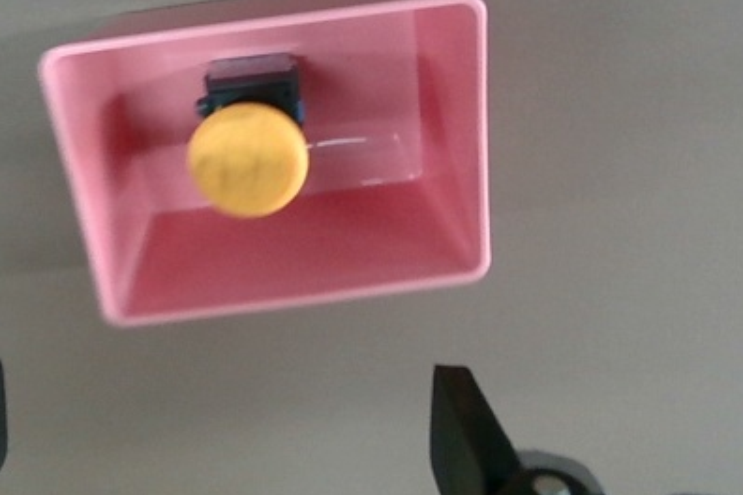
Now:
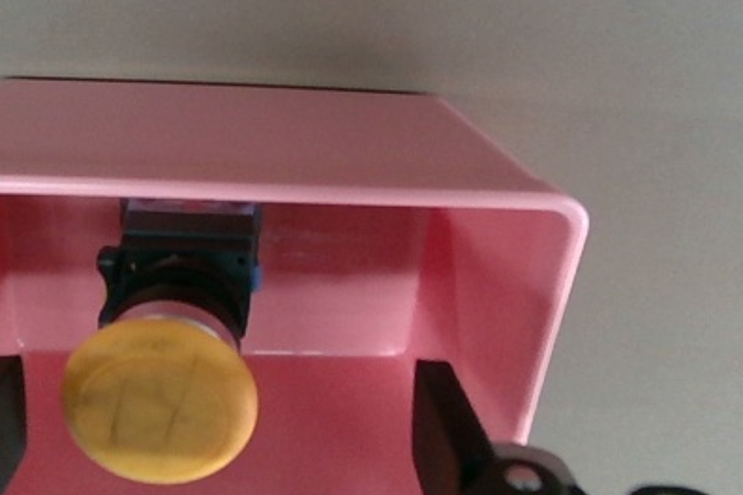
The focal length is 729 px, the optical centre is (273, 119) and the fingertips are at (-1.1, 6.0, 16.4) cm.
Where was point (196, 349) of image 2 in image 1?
[263, 115]
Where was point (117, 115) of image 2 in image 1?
[195, 12]
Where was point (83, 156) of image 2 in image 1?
[181, 25]
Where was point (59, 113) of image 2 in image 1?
[160, 18]
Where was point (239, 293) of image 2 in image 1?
[288, 107]
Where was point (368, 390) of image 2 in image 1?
[399, 199]
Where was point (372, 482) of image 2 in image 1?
[405, 244]
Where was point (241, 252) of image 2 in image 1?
[285, 87]
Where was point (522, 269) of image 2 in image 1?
[457, 55]
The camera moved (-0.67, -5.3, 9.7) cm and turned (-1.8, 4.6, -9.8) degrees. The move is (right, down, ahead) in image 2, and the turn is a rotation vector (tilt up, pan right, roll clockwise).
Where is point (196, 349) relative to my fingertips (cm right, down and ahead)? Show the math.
Same point in image 1: (263, 115)
Lens distortion: small
Corrected for the turn = (263, 115) rotated by (1.8, -4.6, 9.8) degrees = (207, 85)
Parallax in y = 85 − 349 = -264 px
Pixels from centre = 85 − 119 = -34 px
Depth = (focal length × move down − pixels from centre × move ahead) / parallax = (729 × (-5.3) − (-34) × 9.7) / (-264) = (-3863.7 − (-329.8)) / (-264) = -3533.9 / (-264) = 13.4 cm
Right of the camera = (x − centre x) × depth / focal length = (196 − 273) × 13.4 / 729 = -1.4 cm
Down from the camera = (y − centre y) × depth / focal length = (349 − 119) × 13.4 / 729 = 4.2 cm
Offset = (right, down, depth) − fingertips = (-1.4, 4.2, 13.4) − (-1.1, 6.0, 16.4) = (-0.3, -1.8, -3.0) cm
Between the fingers? no
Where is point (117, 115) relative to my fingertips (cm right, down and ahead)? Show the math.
Same point in image 1: (195, 12)
Lens distortion: small
Corrected for the turn = (195, 12) rotated by (1.8, -4.6, 9.8) degrees = (157, -30)
Parallax in y = -30 − 115 = -145 px
Pixels from centre = -30 − 119 = -149 px
Depth = (focal length × move down − pixels from centre × move ahead) / parallax = (729 × (-5.3) − (-149) × 9.7) / (-145) = (-3863.7 − (-1445.3)) / (-145) = -2418.4 / (-145) = 16.7 cm
Right of the camera = (x − centre x) × depth / focal length = (117 − 273) × 16.7 / 729 = -3.6 cm
Down from the camera = (y − centre y) × depth / focal length = (115 − 119) × 16.7 / 729 = -0.1 cm
Offset = (right, down, depth) − fingertips = (-3.6, -0.1, 16.7) − (-1.1, 6.0, 16.4) = (-2.5, -6.1, 0.3) cm
Between the fingers? no
